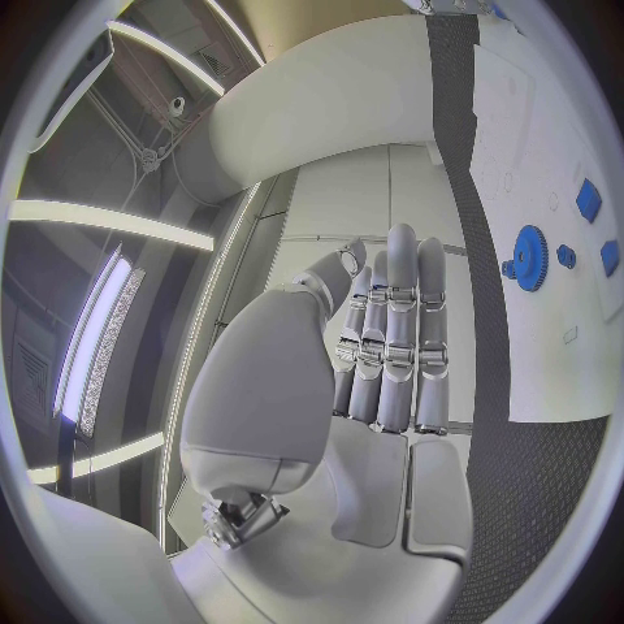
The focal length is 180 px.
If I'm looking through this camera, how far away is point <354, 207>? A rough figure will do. Roughly 126 cm.
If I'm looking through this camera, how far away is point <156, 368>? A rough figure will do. Roughly 126 cm.
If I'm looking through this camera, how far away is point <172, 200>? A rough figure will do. Roughly 135 cm.
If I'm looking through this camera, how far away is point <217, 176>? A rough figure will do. Roughly 142 cm.
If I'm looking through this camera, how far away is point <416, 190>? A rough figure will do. Roughly 109 cm.
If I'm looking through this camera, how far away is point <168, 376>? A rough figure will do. Roughly 121 cm.
